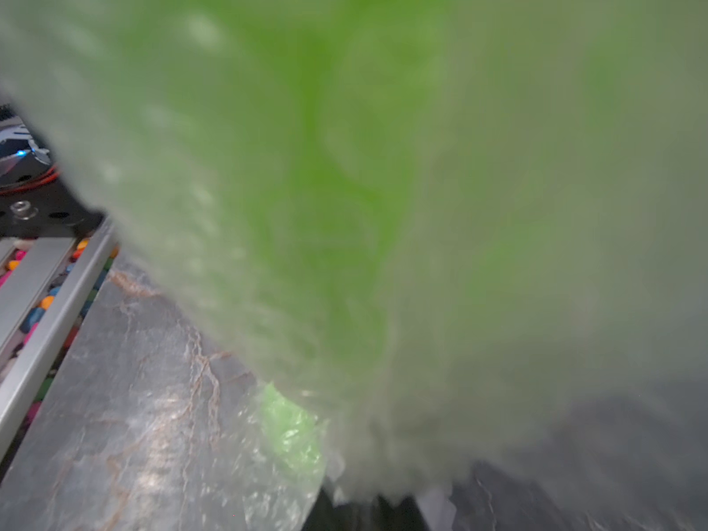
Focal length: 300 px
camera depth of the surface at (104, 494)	122 millimeters
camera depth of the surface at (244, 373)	158 millimeters
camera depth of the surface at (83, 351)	156 millimeters
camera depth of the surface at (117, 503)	120 millimeters
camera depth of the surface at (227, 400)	149 millimeters
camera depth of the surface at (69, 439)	132 millimeters
